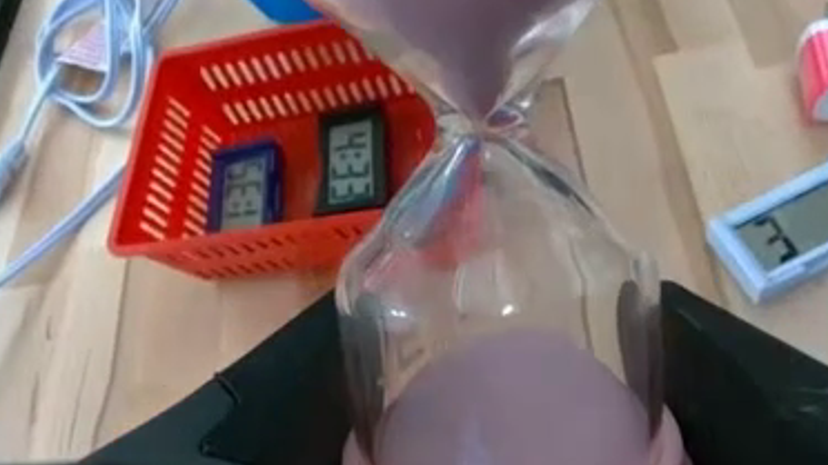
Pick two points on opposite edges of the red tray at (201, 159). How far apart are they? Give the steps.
Actual size ~ 12.0 cm
Opposite edges: (249, 275), (311, 25)
Apparent size = sqrt((311 - 249)**2 + (275 - 25)**2) = 258 px
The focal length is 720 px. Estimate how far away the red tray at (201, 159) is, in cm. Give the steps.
Depth = focal length * actual size / apparent size = 720 * 12.0 / 258 = 33.5 cm
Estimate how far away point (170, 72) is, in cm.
35.3
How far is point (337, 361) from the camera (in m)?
0.082
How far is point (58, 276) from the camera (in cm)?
36.9
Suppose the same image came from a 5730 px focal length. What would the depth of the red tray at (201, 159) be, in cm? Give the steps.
Depth = focal length * actual size / apparent size = 5730 * 12.0 / 258 = 266.5 cm
